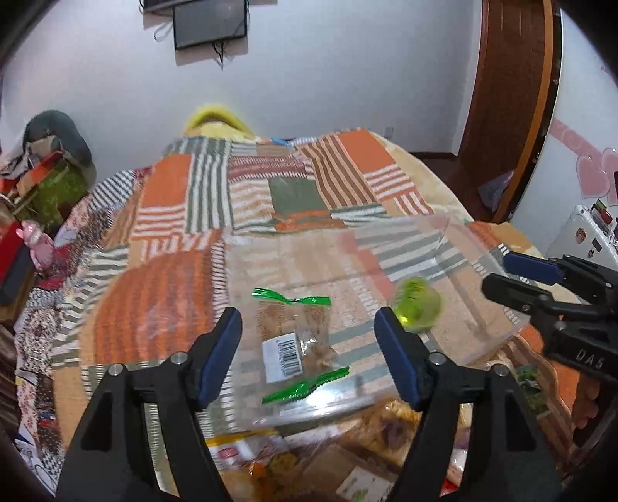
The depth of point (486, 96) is 1.274 metres.
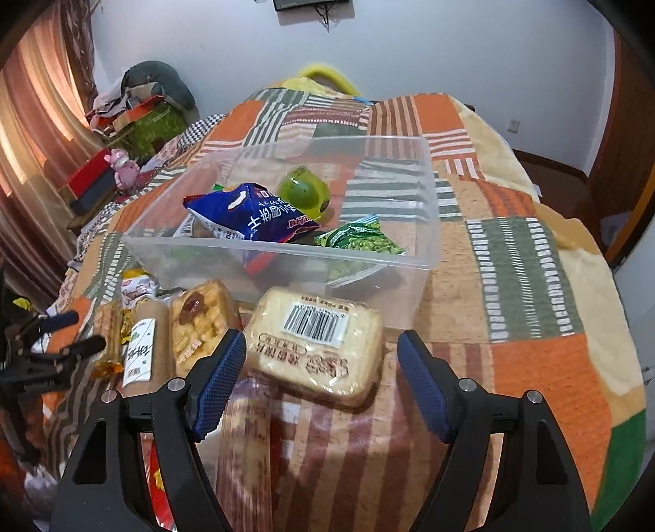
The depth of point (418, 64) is 0.983 metres.
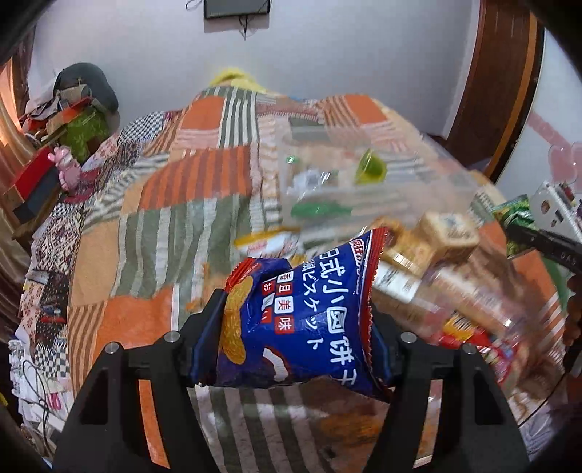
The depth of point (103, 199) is 0.285 metres.
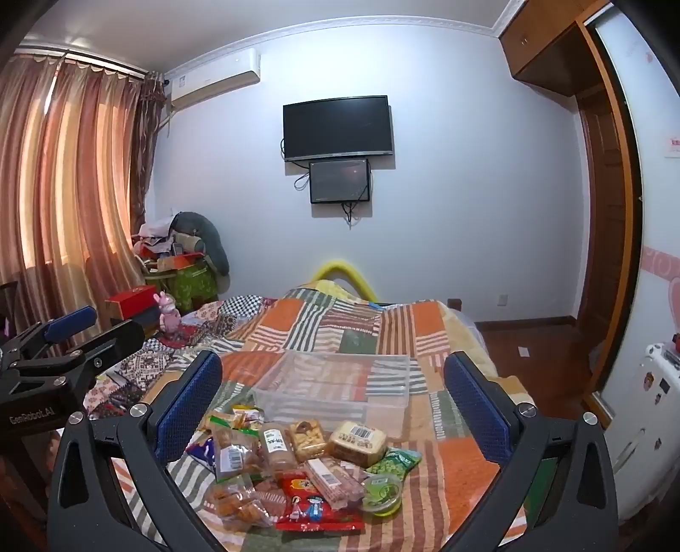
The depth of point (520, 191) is 1.479 metres.
